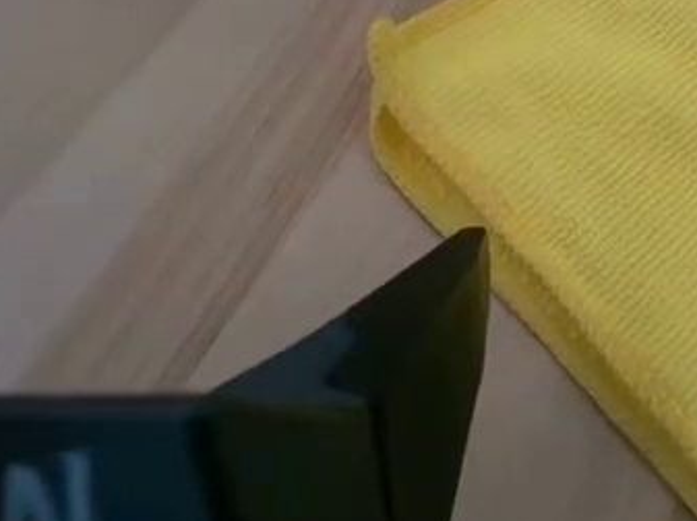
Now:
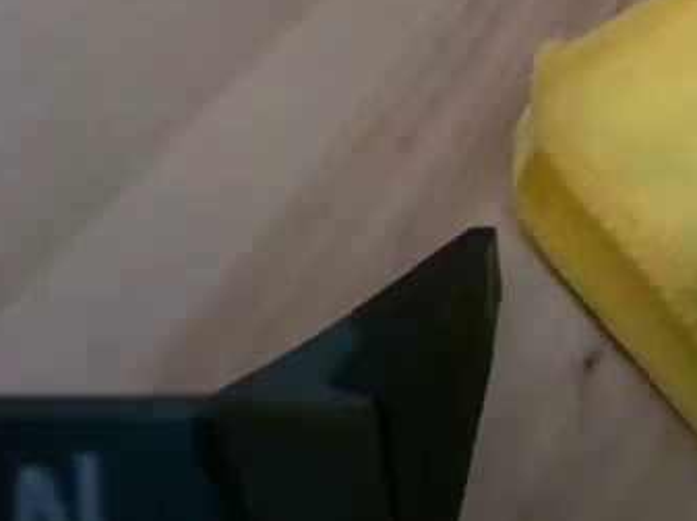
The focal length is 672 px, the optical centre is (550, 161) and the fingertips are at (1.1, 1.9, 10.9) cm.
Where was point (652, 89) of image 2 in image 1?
[481, 60]
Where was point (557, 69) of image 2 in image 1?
[391, 44]
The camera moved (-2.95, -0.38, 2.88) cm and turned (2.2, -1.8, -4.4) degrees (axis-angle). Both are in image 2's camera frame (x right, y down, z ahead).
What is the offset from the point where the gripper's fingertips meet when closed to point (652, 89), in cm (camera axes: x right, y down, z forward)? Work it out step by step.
In image 1: (481, 60)
Lens distortion: small
Without the rotation = (481, 60) rotated by (-2.2, 1.8, 4.4) degrees = (509, 82)
Shift in x = 509 - 652 = -143 px
Pixels from centre = 509 - 550 = -41 px
Depth = (focal length · move right - pixels from centre · move ahead) / shift = (672 · (-2.95) - (-41) · 2.88) / (-143) = (-1982.4 - (-118.08)) / (-143) = -1864.32 / (-143) = 13.0 cm
Right of the camera = (x - centre x) · depth / focal length = (652 - 550) · 13.0 / 672 = 2.0 cm
Down from the camera = (y - centre y) · depth / focal length = (89 - 161) · 13.0 / 672 = -1.4 cm
From the fingertips = (right, down, depth) - fingertips = (2.0, -1.4, 13.0) - (1.1, 1.9, 10.9) = (0.9, -3.3, 2.1) cm
Between the fingers? no
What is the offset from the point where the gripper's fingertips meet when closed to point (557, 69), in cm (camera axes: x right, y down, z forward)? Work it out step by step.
In image 1: (391, 44)
Lens distortion: small
Without the rotation = (391, 44) rotated by (-2.2, 1.8, 4.4) degrees = (422, 60)
Shift in x = 422 - 557 = -135 px
Pixels from centre = 422 - 550 = -128 px
Depth = (focal length · move right - pixels from centre · move ahead) / shift = (672 · (-2.95) - (-128) · 2.88) / (-135) = (-1982.4 - (-368.64)) / (-135) = -1613.76 / (-135) = 12.0 cm
Right of the camera = (x - centre x) · depth / focal length = (557 - 550) · 12.0 / 672 = 0.1 cm
Down from the camera = (y - centre y) · depth / focal length = (69 - 161) · 12.0 / 672 = -1.6 cm
From the fingertips = (right, down, depth) - fingertips = (0.1, -1.6, 12.0) - (1.1, 1.9, 10.9) = (-1.0, -3.5, 1.1) cm
Between the fingers? no
